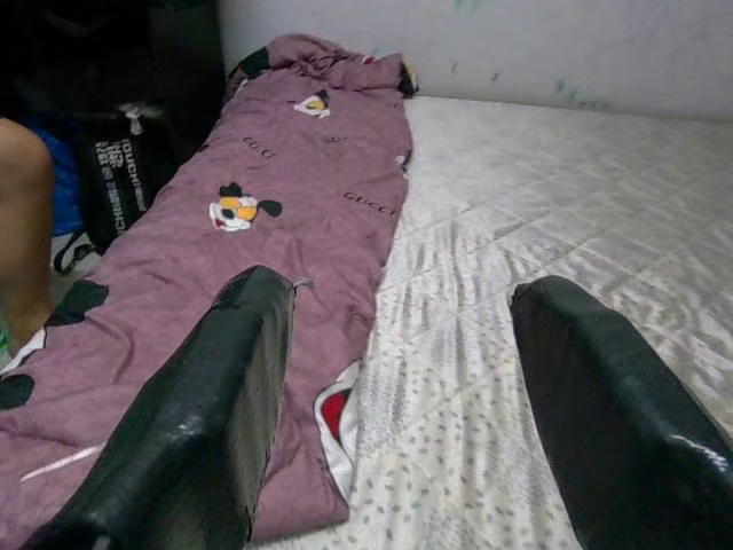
Input: In this image, is the point at 246,367 over 6 inches away from the camera?
A: Yes
B: No
Output: B
Input: In this image, is the point at 542,211 over 50 inches away from the camera?
A: Yes
B: No
Output: B
Input: In this image, is the point at 614,240 over 20 inches away from the camera?
A: No
B: Yes
Output: B
Input: In this image, is the point at 568,171 over 60 inches away from the camera?
A: No
B: Yes
Output: A
Input: In this image, is the point at 86,169 over 90 inches away from the camera?
A: Yes
B: No
Output: B
